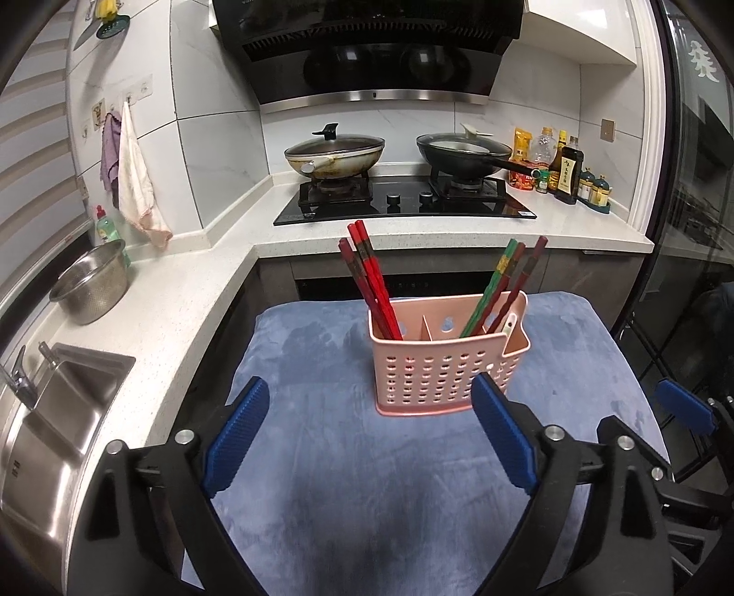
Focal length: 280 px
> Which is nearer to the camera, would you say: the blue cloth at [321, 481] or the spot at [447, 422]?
the blue cloth at [321, 481]
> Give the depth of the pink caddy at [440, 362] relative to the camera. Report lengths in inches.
10.9 in
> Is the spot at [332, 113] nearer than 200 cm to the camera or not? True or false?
true
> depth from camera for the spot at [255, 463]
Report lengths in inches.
11.6 in
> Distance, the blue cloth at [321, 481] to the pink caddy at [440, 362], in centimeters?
19.8 cm
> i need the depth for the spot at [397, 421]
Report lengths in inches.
13.4 in
